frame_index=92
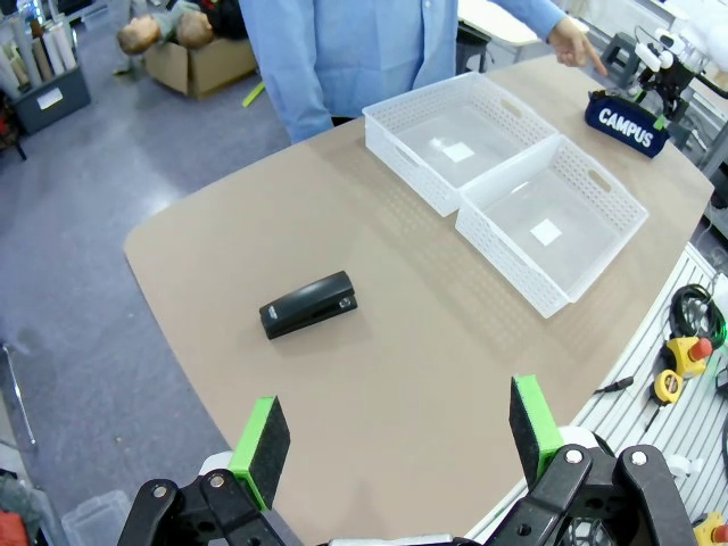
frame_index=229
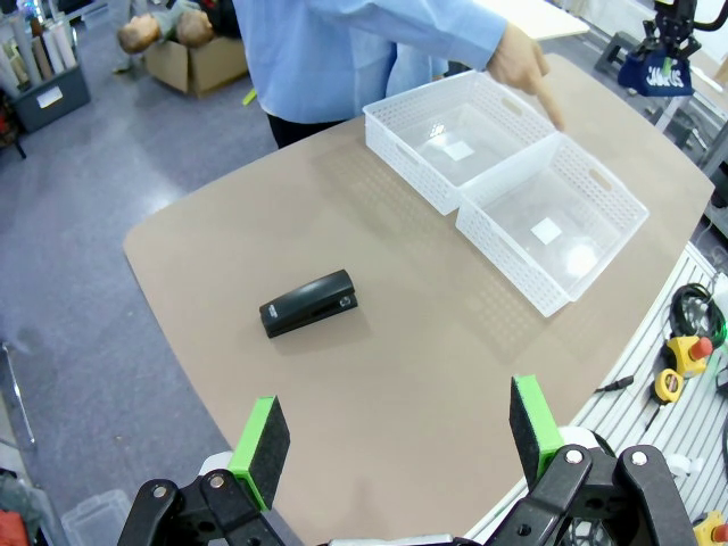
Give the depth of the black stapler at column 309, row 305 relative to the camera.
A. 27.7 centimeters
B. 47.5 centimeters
B. 47.5 centimeters
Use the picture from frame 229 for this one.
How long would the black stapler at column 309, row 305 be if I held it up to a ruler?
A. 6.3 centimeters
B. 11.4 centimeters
B. 11.4 centimeters
